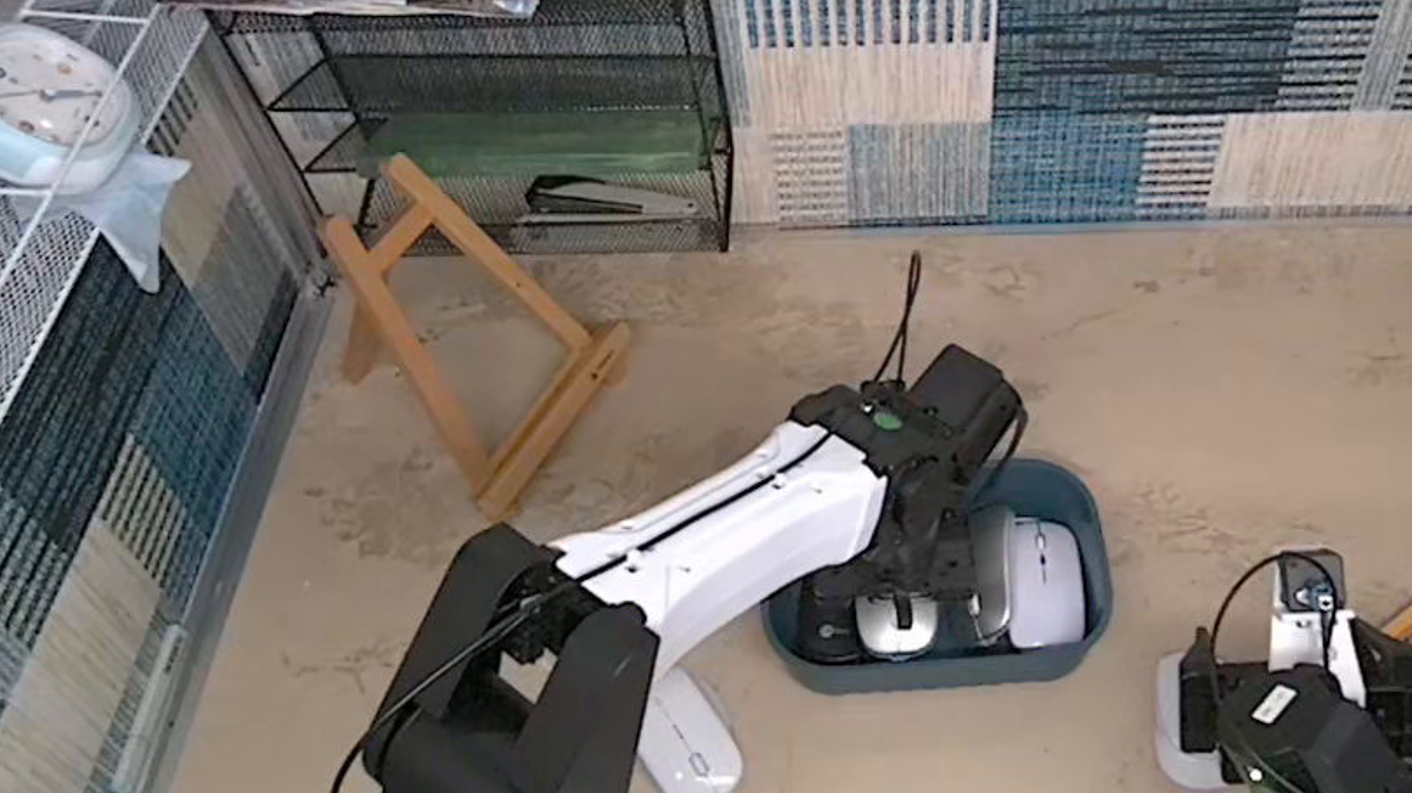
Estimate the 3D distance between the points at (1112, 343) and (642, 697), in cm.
69.9
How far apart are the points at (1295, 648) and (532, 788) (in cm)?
42.7
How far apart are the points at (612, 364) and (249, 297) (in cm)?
35.2
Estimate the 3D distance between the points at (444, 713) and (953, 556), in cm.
39.0
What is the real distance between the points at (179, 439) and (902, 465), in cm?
67.6
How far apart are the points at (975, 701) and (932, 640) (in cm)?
6.9
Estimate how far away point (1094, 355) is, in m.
1.137
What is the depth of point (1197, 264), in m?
1.198
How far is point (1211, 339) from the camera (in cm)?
116.0
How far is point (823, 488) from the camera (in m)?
0.632
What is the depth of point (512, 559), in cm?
53.3
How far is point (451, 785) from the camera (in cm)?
51.7
